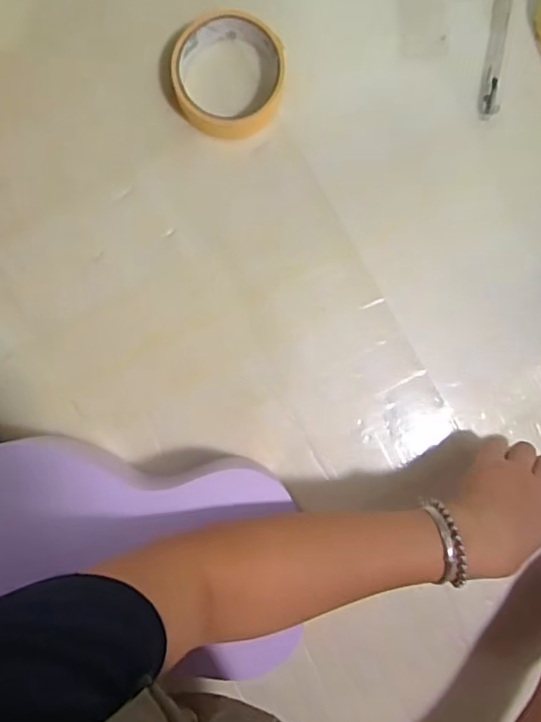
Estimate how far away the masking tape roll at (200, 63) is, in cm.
47.9
